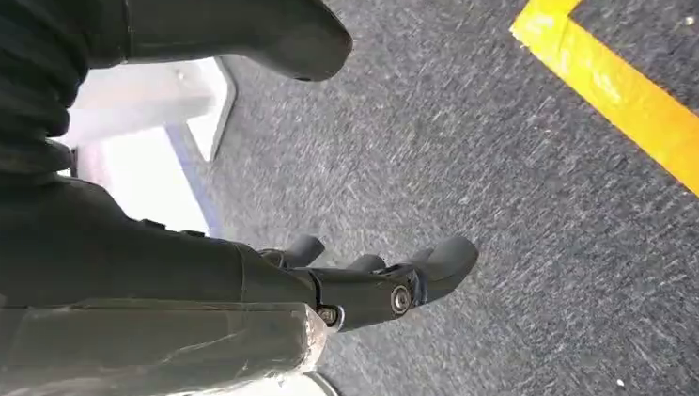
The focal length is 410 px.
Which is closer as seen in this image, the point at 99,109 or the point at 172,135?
the point at 99,109

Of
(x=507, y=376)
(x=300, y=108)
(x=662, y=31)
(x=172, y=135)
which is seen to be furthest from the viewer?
(x=172, y=135)

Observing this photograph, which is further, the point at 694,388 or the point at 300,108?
the point at 300,108

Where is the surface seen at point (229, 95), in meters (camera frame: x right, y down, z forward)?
(-0.364, -0.312, 1.249)

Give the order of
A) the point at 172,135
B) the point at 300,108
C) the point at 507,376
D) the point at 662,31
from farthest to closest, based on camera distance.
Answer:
the point at 172,135
the point at 300,108
the point at 507,376
the point at 662,31

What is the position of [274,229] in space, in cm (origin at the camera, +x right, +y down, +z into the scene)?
(-21.2, 8.8, 116.4)

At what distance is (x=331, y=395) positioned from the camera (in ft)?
3.409

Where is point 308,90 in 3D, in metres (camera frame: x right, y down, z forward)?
(-0.095, -0.250, 0.954)

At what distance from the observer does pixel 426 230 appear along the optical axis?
753 mm

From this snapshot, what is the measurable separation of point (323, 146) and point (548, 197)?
0.519m

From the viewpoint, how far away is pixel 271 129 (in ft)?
3.604

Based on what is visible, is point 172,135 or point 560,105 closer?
point 560,105

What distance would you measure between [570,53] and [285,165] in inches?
28.56

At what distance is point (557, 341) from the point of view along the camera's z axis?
59.0 centimetres

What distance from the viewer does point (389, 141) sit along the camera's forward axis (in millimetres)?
788

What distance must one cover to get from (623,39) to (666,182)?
179mm

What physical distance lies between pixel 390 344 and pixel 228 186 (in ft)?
2.504

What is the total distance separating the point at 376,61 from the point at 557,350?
0.586 metres

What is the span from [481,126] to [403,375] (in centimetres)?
54.3

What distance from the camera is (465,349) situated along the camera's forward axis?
2.364ft

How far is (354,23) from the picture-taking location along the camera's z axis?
81.2 centimetres

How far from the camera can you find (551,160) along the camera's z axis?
564mm

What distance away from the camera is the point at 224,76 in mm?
1258
